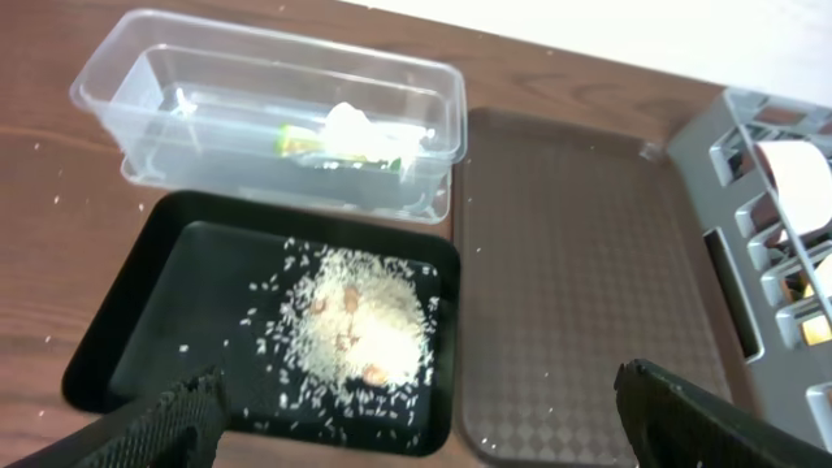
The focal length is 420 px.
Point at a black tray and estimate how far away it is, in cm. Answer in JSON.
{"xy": [212, 246], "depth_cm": 38.8}
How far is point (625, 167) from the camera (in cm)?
54.4
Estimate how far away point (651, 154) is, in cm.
55.7
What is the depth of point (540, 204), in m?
0.49
